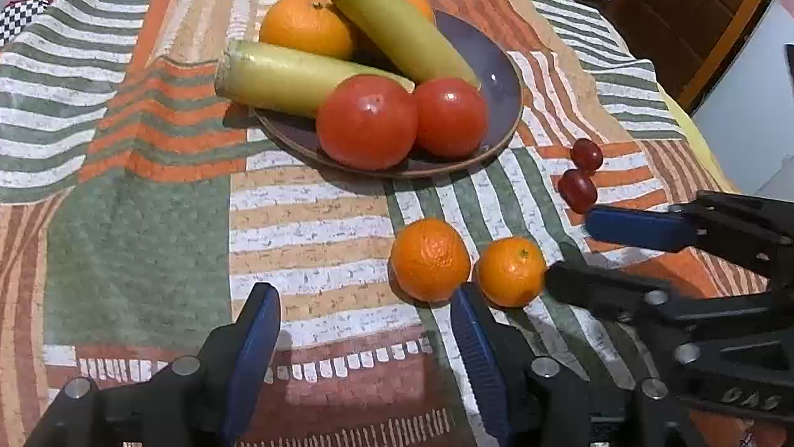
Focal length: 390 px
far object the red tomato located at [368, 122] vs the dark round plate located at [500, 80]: the dark round plate
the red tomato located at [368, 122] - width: 48 mm
